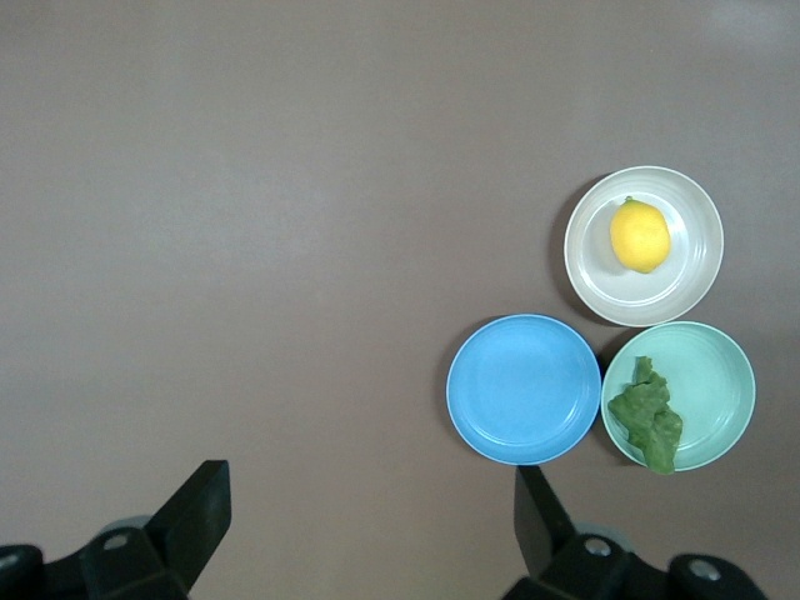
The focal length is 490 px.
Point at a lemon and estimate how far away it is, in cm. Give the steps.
Location: (640, 234)
Edges: (626, 265), (655, 207)
Span in pixels = √((655 − 626)² + (265 − 207)²) = 65 px
True span ≈ 7.4 cm
Depth = focal length × true span ÷ span in pixels = 490 × 7.4 ÷ 65 = 55.8 cm
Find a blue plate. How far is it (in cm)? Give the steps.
Location: (523, 380)
Edges: (446, 389), (600, 389)
Span in pixels = 600 − 446 = 154 px
True span ≈ 19.6 cm
Depth = focal length × true span ÷ span in pixels = 490 × 19.6 ÷ 154 = 62.4 cm
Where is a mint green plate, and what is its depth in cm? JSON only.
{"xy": [706, 369], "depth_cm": 62.5}
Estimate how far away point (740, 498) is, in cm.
64.9
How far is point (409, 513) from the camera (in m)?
0.656
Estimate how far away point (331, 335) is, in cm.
63.3
